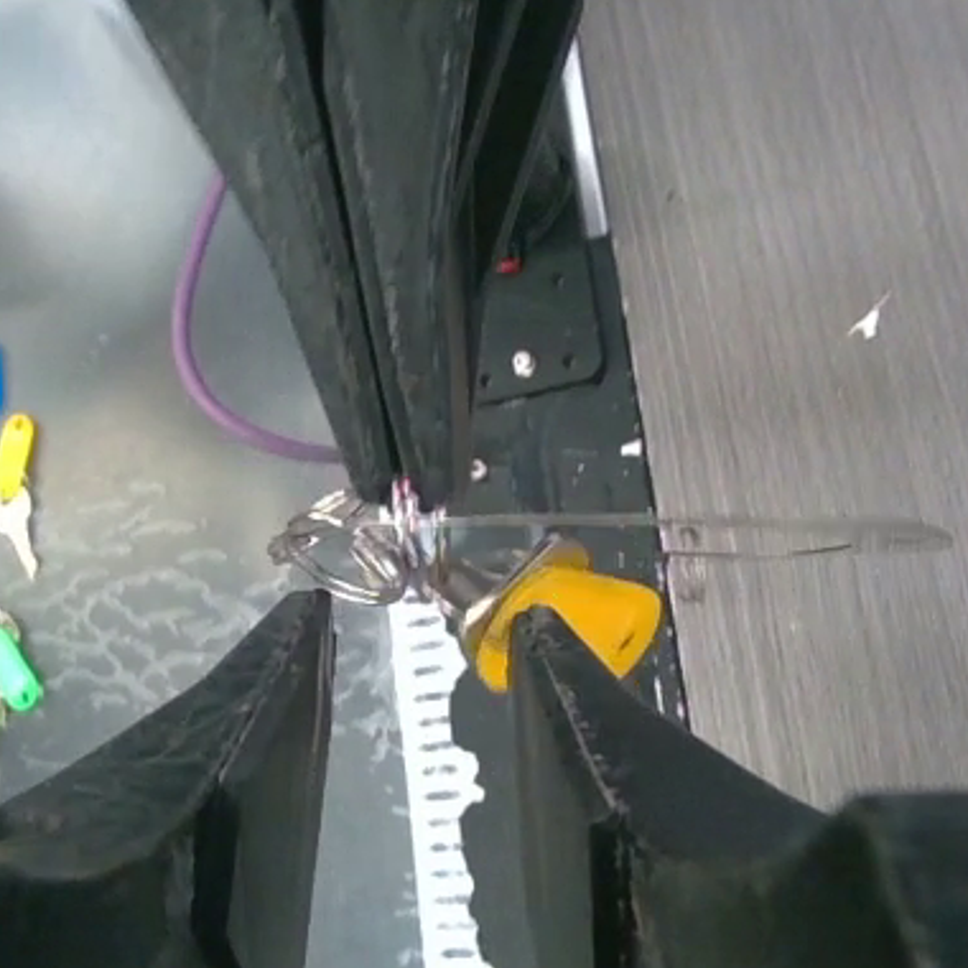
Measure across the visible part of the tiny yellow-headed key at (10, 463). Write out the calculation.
Real span ≈ 5.0 cm
Endpoints: (5, 501), (18, 413)
Span in the image = √((18 − 5)² + (501 − 413)²) = 89 px
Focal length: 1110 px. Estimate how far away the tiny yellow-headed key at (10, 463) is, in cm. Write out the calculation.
Depth = focal length × real span ÷ span in the image = 1110 × 5.0 ÷ 89 = 62.4 cm
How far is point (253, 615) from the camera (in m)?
0.537
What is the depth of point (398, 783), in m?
0.493
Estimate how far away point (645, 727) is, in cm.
9.7
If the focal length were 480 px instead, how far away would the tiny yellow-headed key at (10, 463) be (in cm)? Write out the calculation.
Depth = focal length × real span ÷ span in the image = 480 × 5.0 ÷ 89 = 27.0 cm
